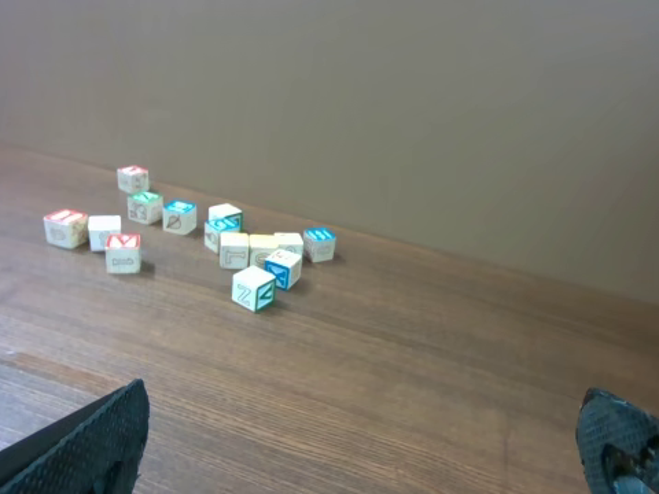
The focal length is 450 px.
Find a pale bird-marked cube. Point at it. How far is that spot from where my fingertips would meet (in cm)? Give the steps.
Where the fingertips would meet: at (362, 409), depth ≈ 9.5 cm
Pale bird-marked cube: at (67, 220), depth ≈ 46.9 cm
Ahead = object depth − fingertip depth = 46.9 − 9.5 = 37.4 cm
Right of the fingertips ≈ -31.4 cm
Down from the fingertips ≈ -6.2 cm
Straight-line distance = √(ahead² + right² + down²) = √(37.4² + (-31.4)² + (-6.2)²) = 49.2 cm
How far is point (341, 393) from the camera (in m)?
0.357
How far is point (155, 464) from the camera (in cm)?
27.4
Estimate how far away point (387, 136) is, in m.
0.594
